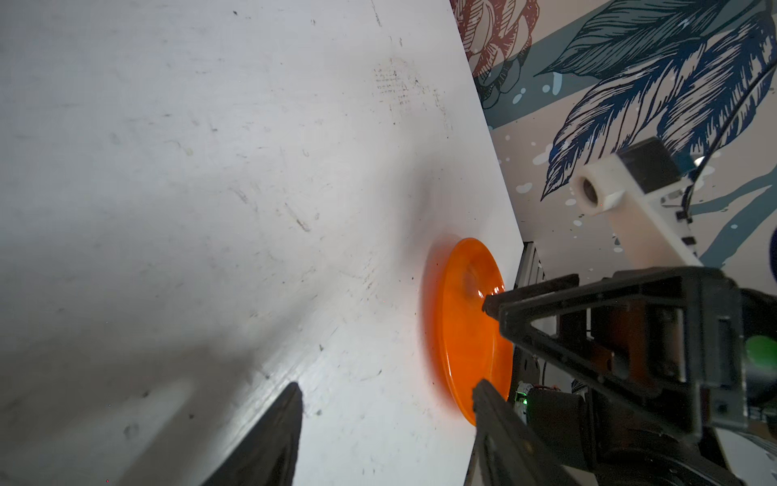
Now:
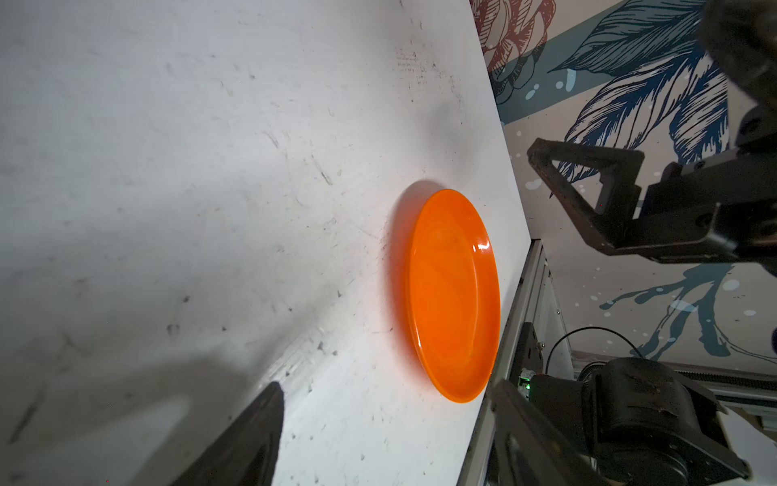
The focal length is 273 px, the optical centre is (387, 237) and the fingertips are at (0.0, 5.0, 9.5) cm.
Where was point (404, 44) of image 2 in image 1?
[383, 64]
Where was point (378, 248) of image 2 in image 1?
[363, 289]
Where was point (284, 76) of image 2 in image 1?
[251, 122]
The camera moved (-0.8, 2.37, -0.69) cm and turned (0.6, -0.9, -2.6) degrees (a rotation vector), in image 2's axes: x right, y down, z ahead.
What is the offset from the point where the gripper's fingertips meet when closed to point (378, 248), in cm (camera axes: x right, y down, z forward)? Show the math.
Match in image 1: (363, 289)
Lens distortion: small, but non-square pixels can throw off triangulation
Depth ≈ 17.3 cm
Right of the camera = (x - centre x) * depth / focal length = (378 - 387) * 17.3 / 273 = -0.6 cm
Down from the camera = (y - centre y) * depth / focal length = (248 - 237) * 17.3 / 273 = 0.7 cm
From the fingertips = (right, down, depth) - fingertips = (-0.6, 0.7, 17.3) - (0.0, 5.0, 9.5) = (-0.6, -4.3, 7.8) cm
Between the fingers? no
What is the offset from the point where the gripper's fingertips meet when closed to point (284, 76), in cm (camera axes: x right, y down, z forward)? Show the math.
Match in image 1: (251, 122)
Lens distortion: small
With the camera's turn undone = (251, 122) rotated by (-0.6, 0.9, 2.6) degrees = (262, 120)
Shift in y = 120 - 76 = 44 px
Pixels from centre = 120 - 237 = -117 px
Depth = (focal length * move down - pixels from centre * move ahead) / shift = (273 * 2.37 - (-117) * (-0.69)) / 44 = (647.01 - 80.73) / 44 = 566.28 / 44 = 12.9 cm
Right of the camera ≈ -4.8 cm
Down from the camera ≈ -7.1 cm
From the fingertips = (right, down, depth) - fingertips = (-4.8, -7.1, 12.9) - (0.0, 5.0, 9.5) = (-4.8, -12.1, 3.4) cm
Between the fingers? no
